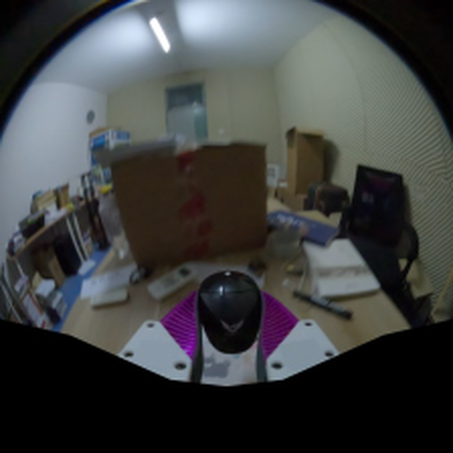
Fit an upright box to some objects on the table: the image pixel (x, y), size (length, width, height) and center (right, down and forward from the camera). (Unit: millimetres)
- black pen: [326, 304], [142, 21, 16], [200, 163, 299] mm

